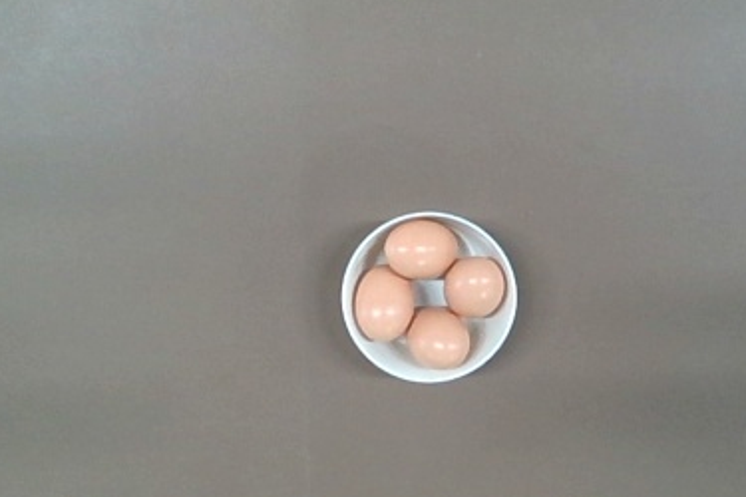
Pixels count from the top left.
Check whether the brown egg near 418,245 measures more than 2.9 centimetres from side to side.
yes

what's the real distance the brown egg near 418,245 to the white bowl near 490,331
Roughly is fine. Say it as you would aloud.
eight centimetres

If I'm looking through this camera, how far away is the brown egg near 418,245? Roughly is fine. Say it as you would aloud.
fifty-two centimetres

